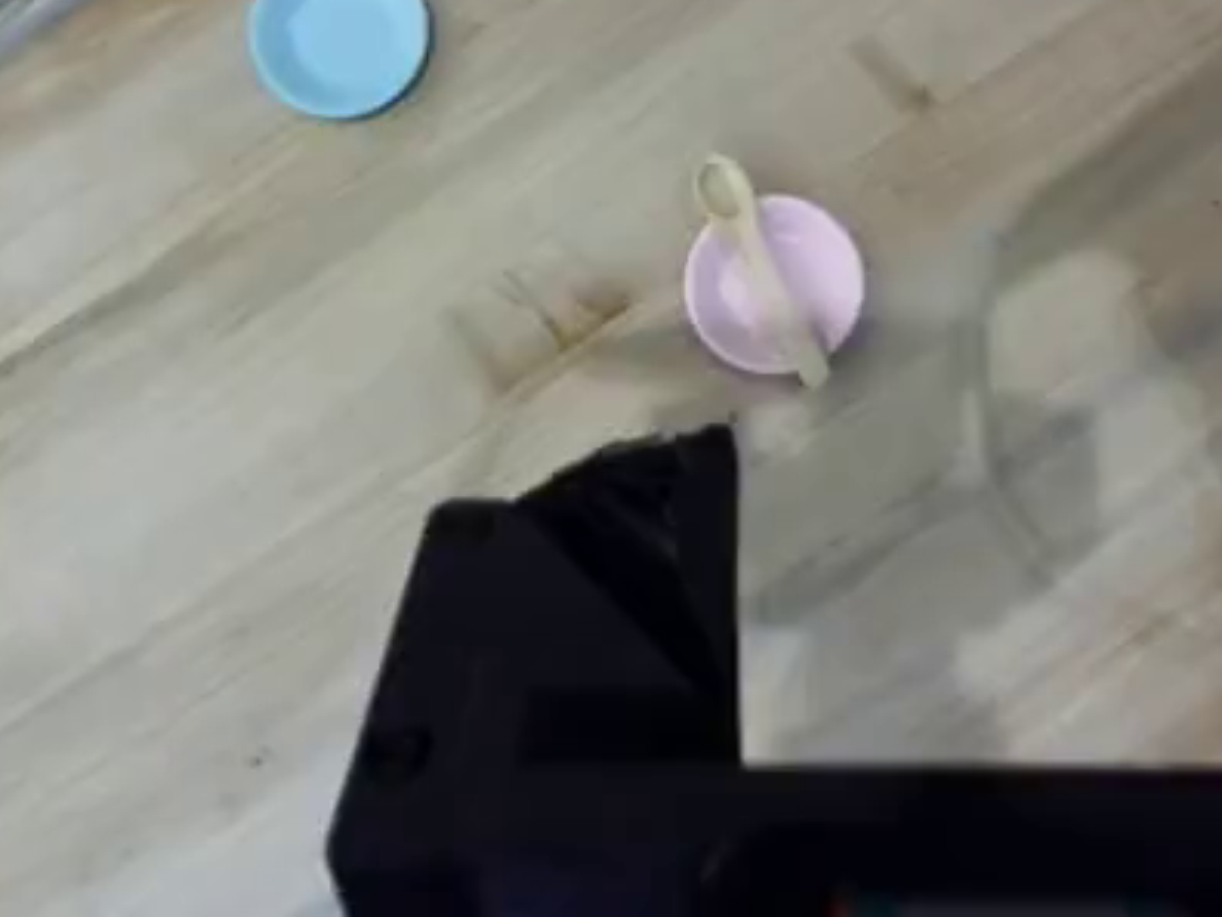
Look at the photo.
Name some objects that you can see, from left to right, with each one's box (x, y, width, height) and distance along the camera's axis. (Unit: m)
1. pink bowl: [685, 195, 179, 179], 0.499 m
2. wooden spoon: [694, 154, 136, 235], 0.504 m

